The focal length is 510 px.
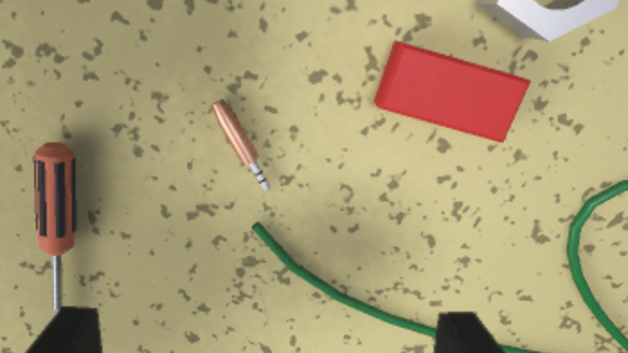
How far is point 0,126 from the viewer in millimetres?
198

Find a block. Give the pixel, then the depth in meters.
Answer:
(450, 92), 0.189 meters

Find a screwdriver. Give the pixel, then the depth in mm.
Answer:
(54, 206), 195 mm

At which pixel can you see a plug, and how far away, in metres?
(240, 139), 0.198 metres

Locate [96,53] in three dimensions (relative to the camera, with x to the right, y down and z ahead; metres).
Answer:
(-0.084, -0.047, 0.191)

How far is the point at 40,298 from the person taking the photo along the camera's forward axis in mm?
224

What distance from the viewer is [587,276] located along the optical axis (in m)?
0.234

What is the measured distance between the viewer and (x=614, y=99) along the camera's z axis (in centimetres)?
20.9

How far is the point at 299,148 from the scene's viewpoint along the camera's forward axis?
208 mm

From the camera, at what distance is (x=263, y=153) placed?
208 millimetres

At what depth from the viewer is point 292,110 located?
7.98 inches

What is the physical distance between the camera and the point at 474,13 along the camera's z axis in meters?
0.195
